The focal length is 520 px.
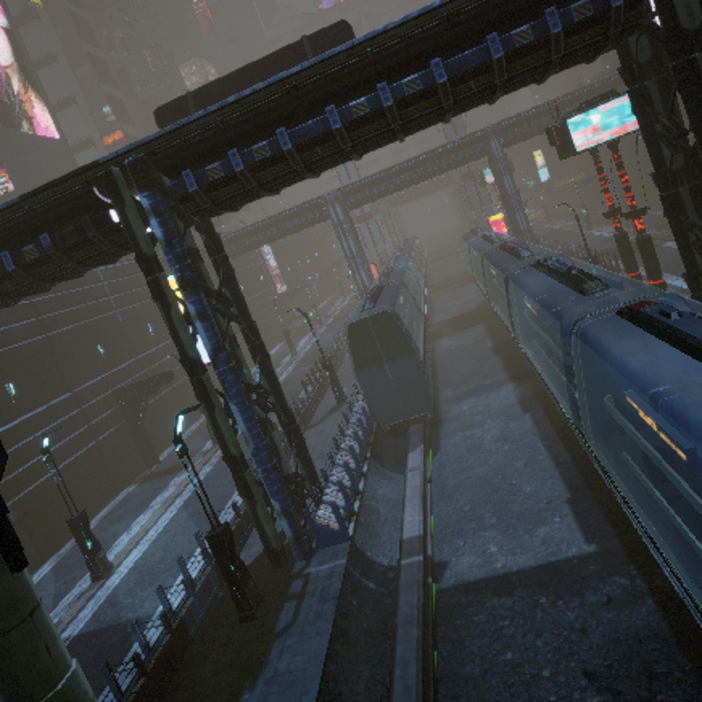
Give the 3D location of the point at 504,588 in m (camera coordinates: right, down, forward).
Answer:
(3.72, 5.62, 13.10)

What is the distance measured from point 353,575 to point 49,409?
18261 millimetres

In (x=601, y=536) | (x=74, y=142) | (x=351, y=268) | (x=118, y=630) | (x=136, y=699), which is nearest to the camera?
(x=136, y=699)

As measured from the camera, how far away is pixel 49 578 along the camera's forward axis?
70.2ft

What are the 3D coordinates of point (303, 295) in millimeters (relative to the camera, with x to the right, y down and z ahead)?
(-6422, -7981, 69864)

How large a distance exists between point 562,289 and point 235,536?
14050 millimetres

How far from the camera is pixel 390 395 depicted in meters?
21.8

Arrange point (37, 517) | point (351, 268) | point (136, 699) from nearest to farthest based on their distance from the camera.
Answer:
point (136, 699)
point (37, 517)
point (351, 268)

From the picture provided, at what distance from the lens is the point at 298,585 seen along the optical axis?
1456cm

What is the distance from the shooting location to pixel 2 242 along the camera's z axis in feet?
45.8

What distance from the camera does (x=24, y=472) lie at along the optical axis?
23.1 m

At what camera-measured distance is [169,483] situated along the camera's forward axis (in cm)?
2655

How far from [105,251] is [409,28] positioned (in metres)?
10.1

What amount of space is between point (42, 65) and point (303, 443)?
76630mm

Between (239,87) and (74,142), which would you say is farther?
(74,142)

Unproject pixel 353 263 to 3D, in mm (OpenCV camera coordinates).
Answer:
(235, -7614, 42760)

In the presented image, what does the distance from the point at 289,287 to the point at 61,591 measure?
49.6 m

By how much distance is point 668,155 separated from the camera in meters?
13.4

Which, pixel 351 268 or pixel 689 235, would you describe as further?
pixel 351 268

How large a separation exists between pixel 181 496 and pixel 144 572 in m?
5.63

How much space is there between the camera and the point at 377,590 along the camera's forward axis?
47.2 feet

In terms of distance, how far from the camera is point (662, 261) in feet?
98.2

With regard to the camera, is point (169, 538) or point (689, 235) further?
point (169, 538)
